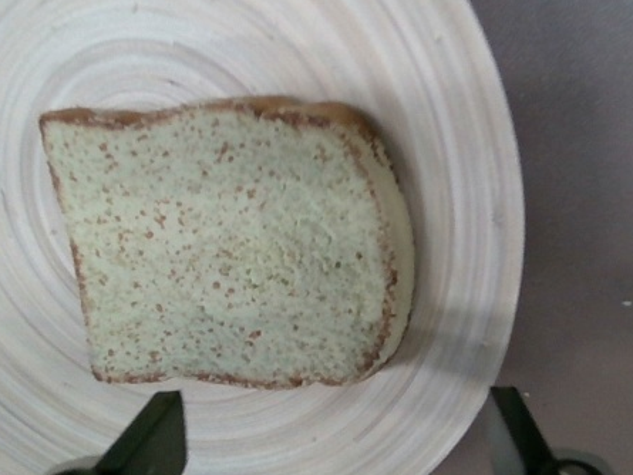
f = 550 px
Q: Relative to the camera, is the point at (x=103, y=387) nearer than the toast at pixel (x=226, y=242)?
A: No.
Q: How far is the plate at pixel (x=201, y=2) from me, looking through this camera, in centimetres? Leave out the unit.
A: 19.7
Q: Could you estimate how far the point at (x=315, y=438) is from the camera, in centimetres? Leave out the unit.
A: 23.3
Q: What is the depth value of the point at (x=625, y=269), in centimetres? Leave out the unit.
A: 19.6
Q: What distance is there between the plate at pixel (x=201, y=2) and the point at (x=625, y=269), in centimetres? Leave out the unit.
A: 18.5
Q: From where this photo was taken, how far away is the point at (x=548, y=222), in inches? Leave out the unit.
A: 7.9
